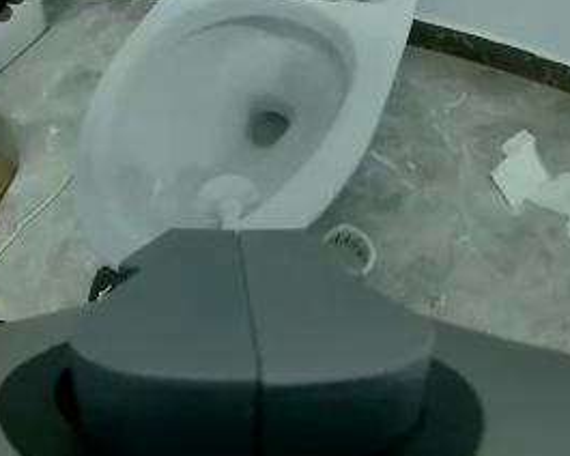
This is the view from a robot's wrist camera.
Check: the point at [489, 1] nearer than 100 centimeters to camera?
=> yes
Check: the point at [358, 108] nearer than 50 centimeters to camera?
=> yes
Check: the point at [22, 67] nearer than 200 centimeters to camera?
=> yes
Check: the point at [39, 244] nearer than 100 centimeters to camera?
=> yes
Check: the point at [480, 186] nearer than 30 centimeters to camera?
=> no
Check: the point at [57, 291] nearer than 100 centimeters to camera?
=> yes
